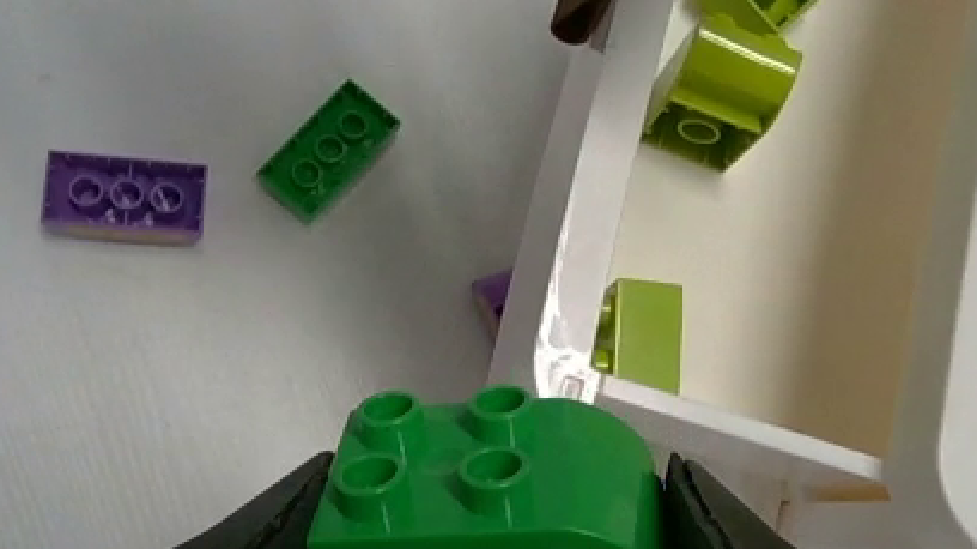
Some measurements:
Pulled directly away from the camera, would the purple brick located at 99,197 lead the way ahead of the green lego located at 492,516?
yes

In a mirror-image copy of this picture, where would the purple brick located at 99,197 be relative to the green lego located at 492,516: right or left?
right

